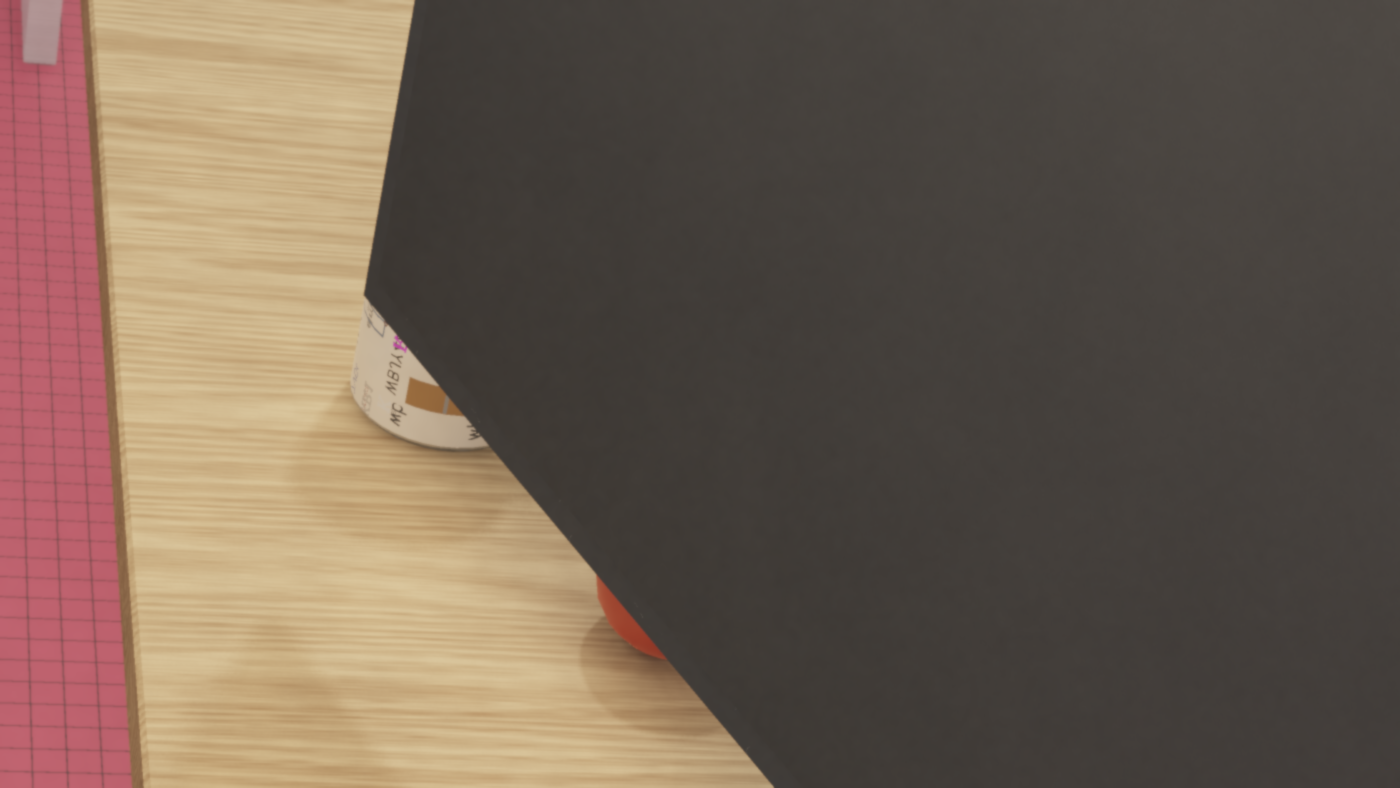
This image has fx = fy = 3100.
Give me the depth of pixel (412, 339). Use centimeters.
About 108.8 cm
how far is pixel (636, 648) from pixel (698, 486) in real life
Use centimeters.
About 20.1 cm
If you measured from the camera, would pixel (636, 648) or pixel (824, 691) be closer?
Pixel (824, 691)
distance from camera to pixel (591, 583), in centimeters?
About 117.1 cm
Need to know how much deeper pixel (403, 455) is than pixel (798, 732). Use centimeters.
About 29.4 cm
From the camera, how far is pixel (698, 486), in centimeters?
About 94.6 cm
